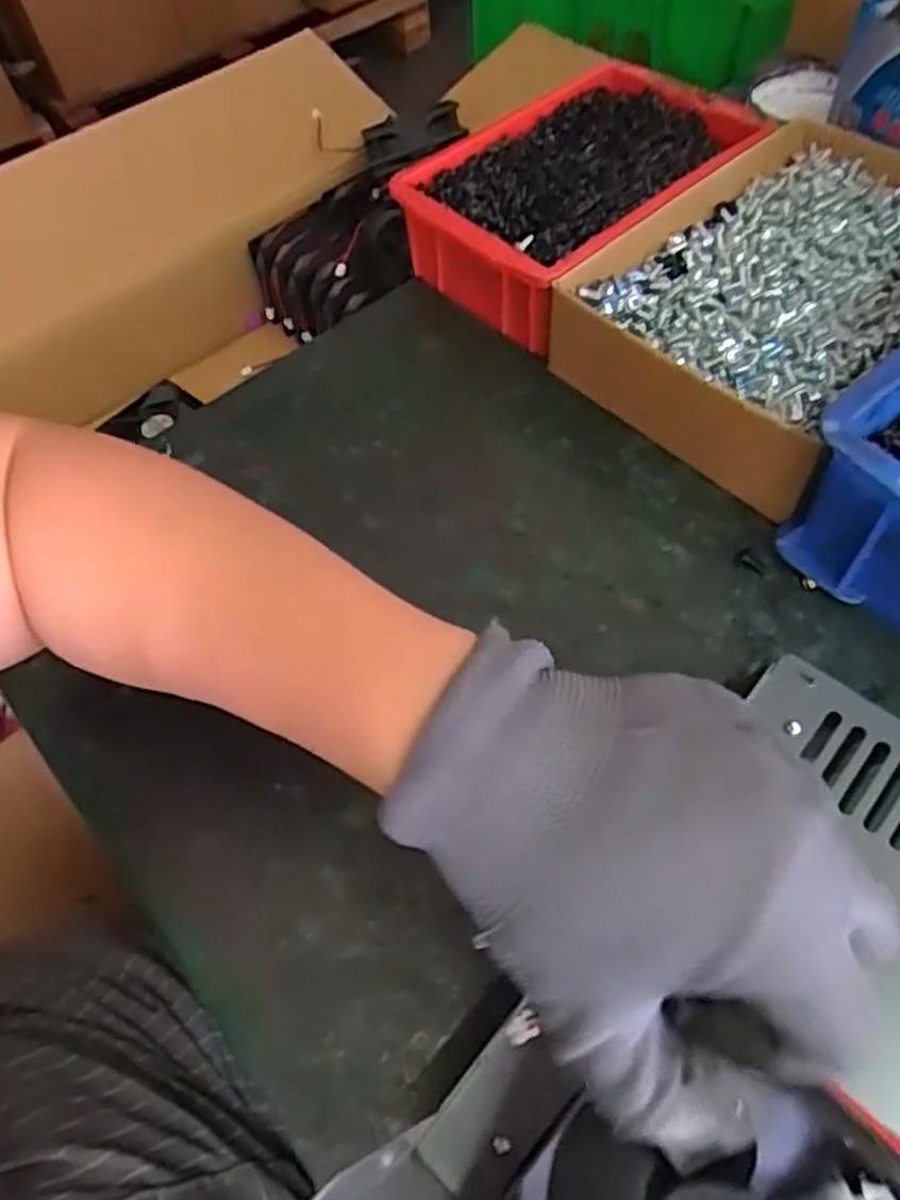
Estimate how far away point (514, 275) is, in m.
0.446
